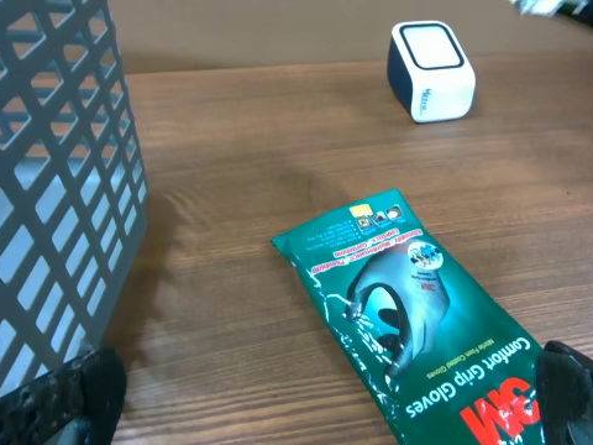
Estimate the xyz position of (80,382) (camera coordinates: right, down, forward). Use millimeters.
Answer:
(-41, 31, 81)

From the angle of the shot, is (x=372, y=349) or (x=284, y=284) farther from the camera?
(x=284, y=284)

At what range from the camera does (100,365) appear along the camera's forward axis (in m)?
0.087

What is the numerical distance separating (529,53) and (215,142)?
0.573 metres

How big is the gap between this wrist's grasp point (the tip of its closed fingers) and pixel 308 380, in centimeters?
20.8

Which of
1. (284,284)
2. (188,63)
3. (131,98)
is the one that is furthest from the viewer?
(188,63)

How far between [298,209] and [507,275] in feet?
0.678

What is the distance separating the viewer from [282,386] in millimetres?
285

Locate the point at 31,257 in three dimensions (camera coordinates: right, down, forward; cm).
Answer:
(-12.5, 1.7, 20.1)

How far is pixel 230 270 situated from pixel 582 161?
0.434 metres

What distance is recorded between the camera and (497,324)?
0.970 ft

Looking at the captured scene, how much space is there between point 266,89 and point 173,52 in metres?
0.154

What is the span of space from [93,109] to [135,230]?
4.61 inches

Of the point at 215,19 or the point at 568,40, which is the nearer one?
the point at 215,19

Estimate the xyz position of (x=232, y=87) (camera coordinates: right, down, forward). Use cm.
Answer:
(-9.0, -19.4, 58.4)

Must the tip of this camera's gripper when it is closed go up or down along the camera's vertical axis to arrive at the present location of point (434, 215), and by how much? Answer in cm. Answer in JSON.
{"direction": "up", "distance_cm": 4.1}

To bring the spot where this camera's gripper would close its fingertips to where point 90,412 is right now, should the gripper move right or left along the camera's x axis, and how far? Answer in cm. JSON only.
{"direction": "left", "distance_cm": 4.9}

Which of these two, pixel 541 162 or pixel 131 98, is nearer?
pixel 541 162

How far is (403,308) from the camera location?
0.994 feet

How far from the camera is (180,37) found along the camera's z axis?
23.39 inches

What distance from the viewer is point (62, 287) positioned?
23.1 centimetres

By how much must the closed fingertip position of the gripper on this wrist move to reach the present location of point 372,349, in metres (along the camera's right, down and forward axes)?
(0.047, 0.057, 0.188)

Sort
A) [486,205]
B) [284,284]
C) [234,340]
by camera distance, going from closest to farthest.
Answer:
[234,340]
[284,284]
[486,205]

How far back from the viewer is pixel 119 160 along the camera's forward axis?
31.1 cm

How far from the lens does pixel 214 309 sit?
330mm

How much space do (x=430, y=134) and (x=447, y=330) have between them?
0.955 ft

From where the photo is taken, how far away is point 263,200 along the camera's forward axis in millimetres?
418
